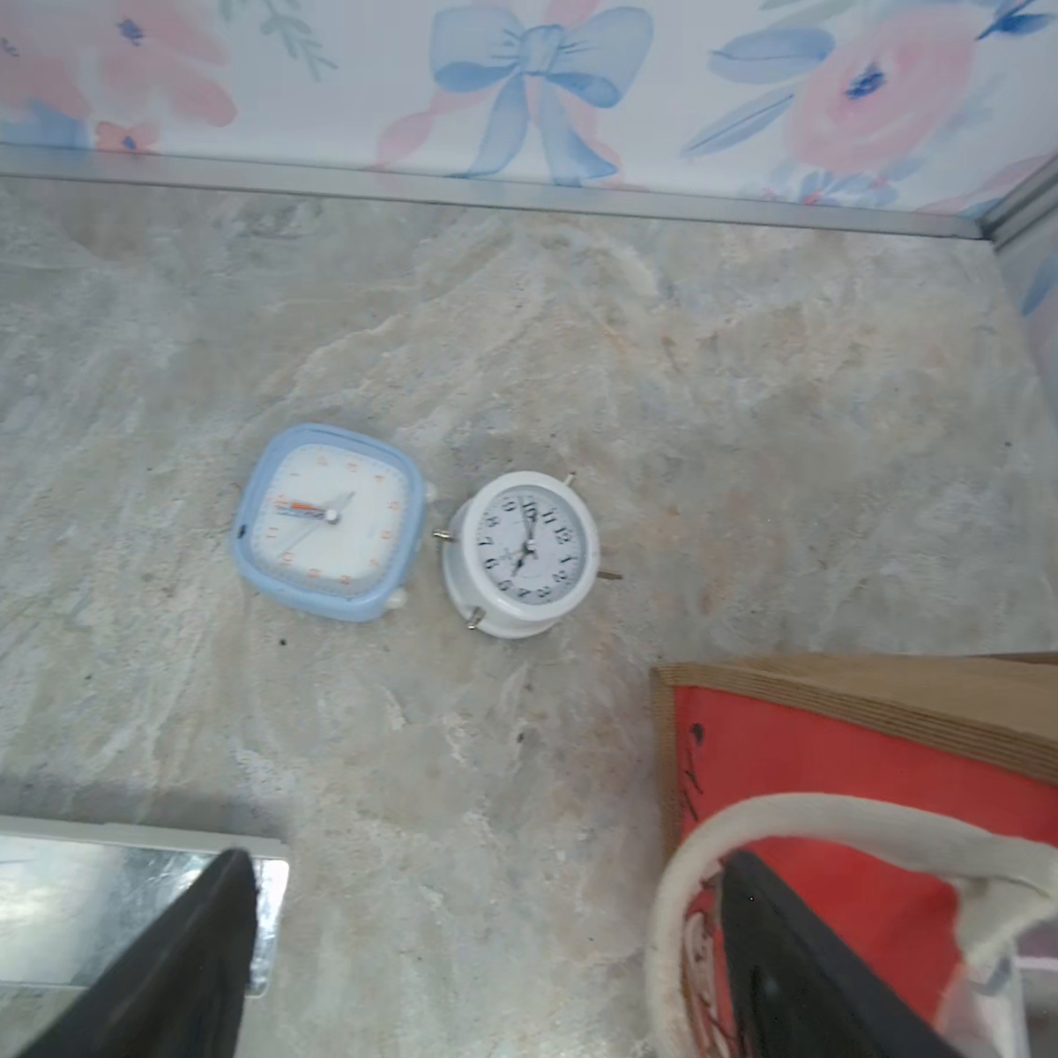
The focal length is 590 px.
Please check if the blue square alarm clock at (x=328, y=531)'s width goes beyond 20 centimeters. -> No
